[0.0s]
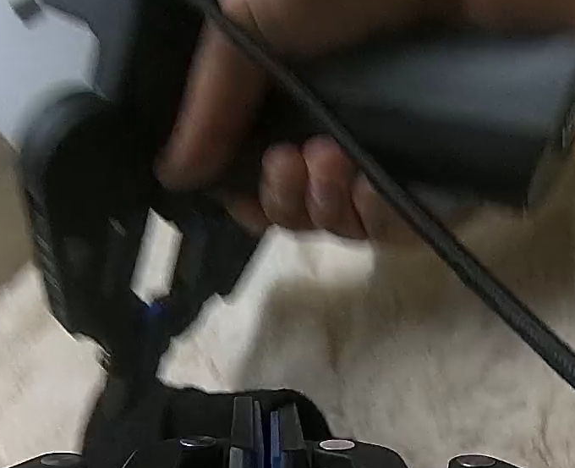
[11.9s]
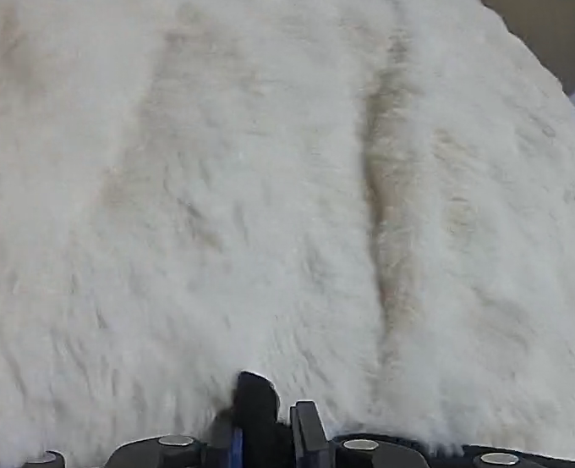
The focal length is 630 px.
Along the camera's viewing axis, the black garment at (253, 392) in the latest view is five inches out.
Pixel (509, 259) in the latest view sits twelve inches from the camera.
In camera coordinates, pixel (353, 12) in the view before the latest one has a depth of six inches.
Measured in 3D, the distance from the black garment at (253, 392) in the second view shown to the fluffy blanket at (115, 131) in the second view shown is three inches.
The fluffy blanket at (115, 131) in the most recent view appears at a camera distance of six inches.
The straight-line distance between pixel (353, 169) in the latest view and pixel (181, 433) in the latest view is six inches.
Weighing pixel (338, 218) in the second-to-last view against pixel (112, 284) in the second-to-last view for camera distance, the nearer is pixel (338, 218) in the second-to-last view.
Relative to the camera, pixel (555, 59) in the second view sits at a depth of fifty-two inches.
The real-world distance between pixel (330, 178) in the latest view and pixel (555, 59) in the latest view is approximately fifty-one inches.
